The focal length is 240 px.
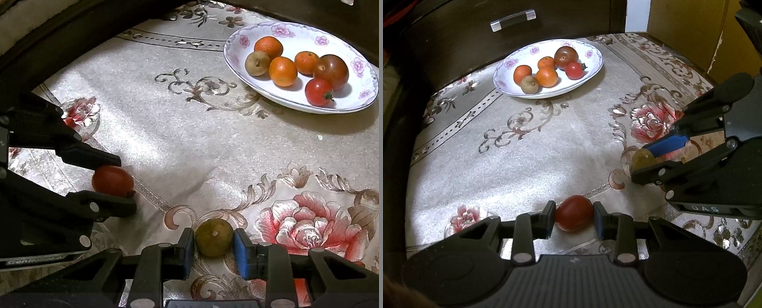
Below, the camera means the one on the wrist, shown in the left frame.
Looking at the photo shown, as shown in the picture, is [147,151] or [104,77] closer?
[147,151]

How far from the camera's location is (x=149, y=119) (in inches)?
9.41

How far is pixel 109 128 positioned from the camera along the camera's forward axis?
23.7 centimetres

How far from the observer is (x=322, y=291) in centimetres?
5.6

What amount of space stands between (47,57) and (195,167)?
29.6cm

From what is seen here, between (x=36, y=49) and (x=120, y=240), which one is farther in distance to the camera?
(x=36, y=49)

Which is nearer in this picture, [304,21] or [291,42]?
[291,42]

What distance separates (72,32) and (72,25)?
13 mm

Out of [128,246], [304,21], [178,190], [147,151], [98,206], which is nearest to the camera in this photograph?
[98,206]

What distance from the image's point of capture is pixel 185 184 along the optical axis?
19.2cm

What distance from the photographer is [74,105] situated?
0.871ft

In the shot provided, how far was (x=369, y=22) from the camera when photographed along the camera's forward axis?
0.226 metres

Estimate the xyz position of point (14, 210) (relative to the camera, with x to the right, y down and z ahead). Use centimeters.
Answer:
(-8.3, 2.3, 8.7)

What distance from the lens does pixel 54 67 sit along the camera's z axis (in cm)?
31.6

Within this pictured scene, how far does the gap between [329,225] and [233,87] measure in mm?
174

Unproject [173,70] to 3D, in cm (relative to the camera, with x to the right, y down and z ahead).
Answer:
(-2.0, -10.3, 28.4)

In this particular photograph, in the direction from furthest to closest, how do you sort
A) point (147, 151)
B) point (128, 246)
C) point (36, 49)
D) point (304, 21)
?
point (304, 21) > point (36, 49) > point (147, 151) > point (128, 246)

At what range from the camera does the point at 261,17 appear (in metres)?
0.341

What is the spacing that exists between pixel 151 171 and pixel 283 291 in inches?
6.29

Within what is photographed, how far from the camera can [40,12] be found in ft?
0.829

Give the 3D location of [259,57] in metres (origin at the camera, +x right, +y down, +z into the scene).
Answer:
(0.071, -0.104, 0.232)

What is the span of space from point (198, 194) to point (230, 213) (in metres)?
0.030

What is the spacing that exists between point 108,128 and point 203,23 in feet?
0.810
